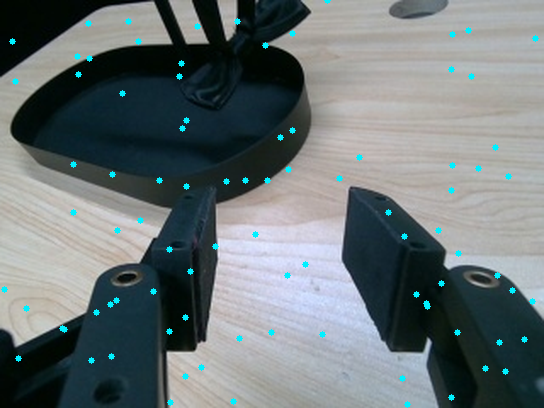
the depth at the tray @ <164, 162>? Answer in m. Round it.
0.28
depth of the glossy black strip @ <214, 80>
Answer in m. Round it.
0.25
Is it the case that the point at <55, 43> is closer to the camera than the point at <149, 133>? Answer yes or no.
No.
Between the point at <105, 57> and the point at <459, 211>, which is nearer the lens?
point at <459, 211>
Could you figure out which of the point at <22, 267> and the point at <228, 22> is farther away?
point at <228, 22>
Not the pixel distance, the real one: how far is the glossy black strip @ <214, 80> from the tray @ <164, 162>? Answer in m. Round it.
0.07
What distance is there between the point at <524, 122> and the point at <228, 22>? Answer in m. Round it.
0.33
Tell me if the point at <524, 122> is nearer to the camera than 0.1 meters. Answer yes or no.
No.
